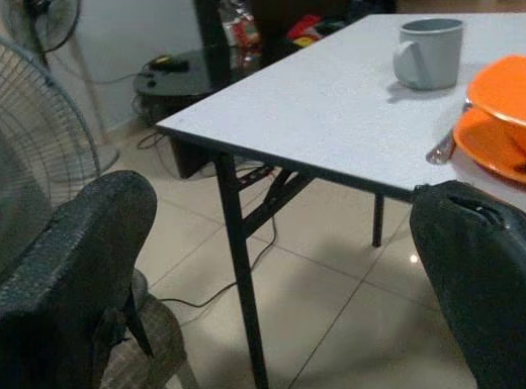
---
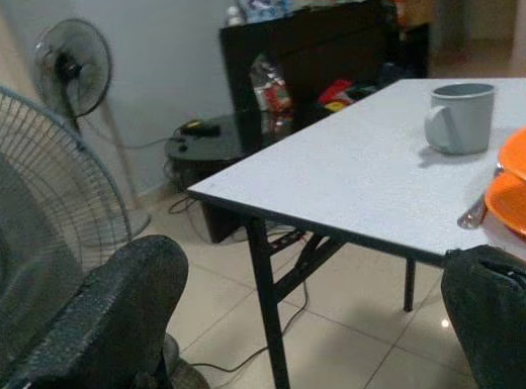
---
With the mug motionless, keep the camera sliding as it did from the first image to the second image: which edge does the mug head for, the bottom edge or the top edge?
the bottom edge

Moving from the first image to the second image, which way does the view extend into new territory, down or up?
up

